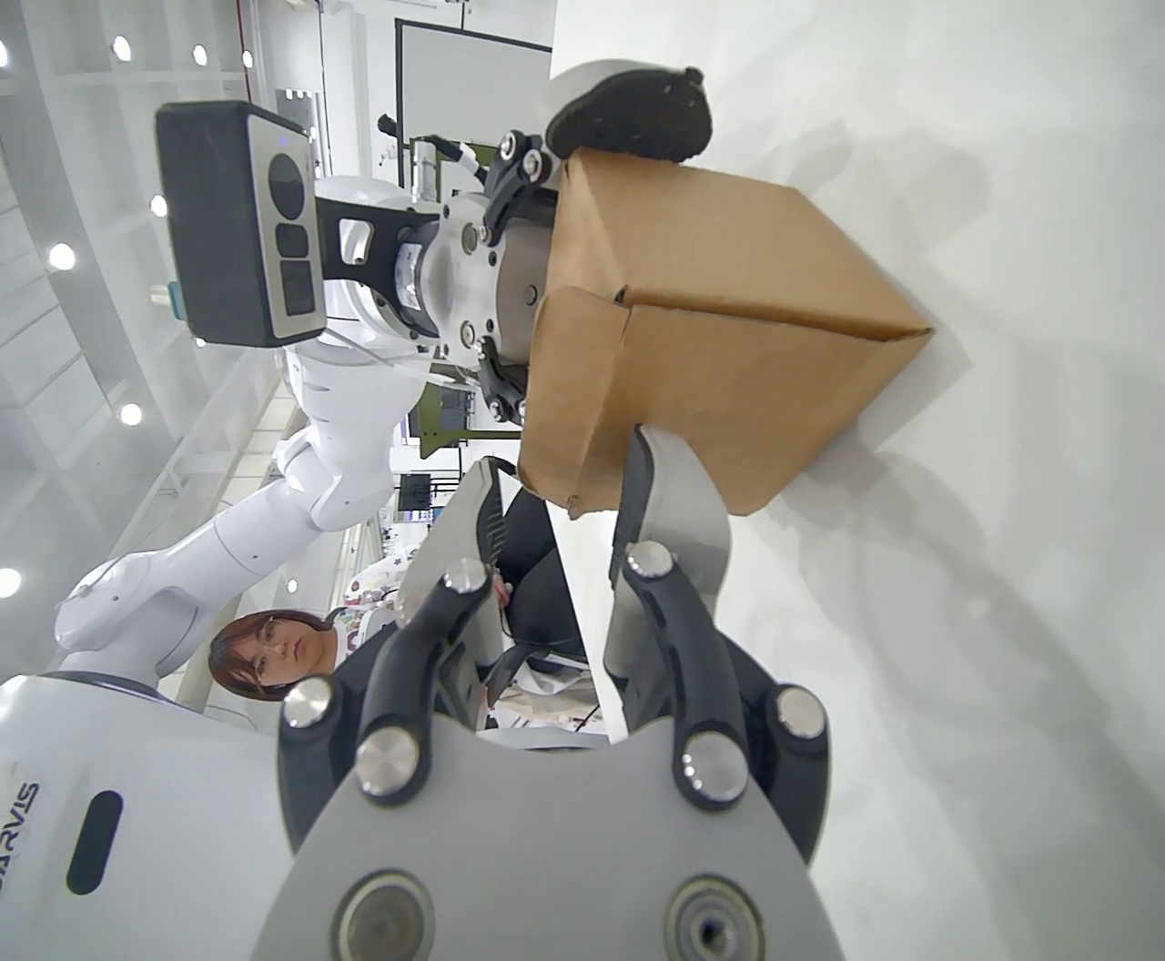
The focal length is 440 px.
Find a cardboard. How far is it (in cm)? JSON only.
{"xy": [705, 305], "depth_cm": 9.3}
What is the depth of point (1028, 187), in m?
0.08
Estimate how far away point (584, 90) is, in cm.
10.2
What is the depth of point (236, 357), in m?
5.41
